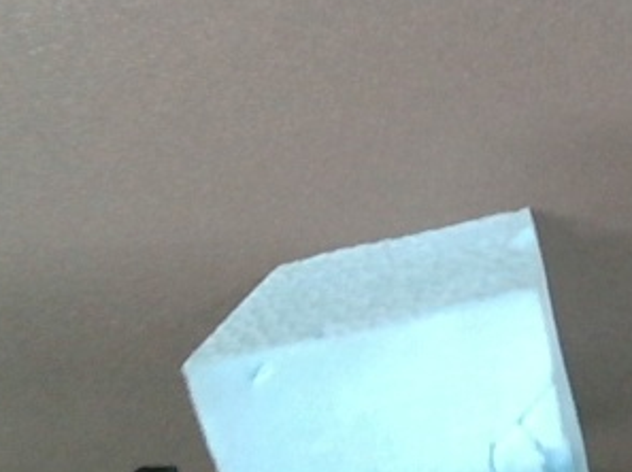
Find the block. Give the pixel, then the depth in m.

(x=405, y=462), 0.125 m

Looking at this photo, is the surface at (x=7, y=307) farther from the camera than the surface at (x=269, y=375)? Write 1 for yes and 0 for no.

1

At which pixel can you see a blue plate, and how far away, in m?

Blue plate not visible.

